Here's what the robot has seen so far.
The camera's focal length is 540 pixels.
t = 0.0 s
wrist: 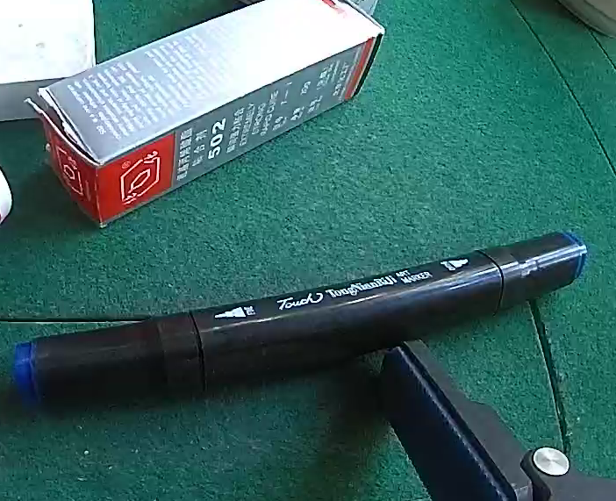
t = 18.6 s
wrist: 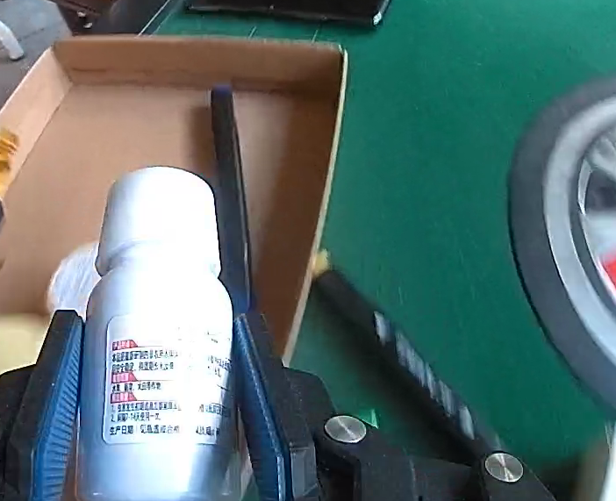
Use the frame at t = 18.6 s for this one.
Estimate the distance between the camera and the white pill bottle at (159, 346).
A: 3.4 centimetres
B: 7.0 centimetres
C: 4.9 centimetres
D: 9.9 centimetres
D
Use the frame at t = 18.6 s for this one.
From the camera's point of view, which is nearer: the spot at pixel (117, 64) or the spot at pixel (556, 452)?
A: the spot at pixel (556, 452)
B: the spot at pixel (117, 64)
A
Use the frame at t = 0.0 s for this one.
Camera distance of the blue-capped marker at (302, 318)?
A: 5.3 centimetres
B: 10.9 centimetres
B
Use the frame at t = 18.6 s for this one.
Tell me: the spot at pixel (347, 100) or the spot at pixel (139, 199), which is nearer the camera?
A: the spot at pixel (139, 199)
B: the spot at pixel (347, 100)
A
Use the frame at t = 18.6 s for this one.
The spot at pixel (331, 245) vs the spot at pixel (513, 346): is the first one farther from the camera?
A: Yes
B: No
A
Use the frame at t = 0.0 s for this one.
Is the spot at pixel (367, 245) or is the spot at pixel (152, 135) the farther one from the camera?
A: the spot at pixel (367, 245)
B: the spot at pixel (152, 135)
A
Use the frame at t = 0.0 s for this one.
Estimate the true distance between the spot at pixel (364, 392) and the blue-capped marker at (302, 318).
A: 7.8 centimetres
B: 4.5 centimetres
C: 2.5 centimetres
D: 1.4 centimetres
C
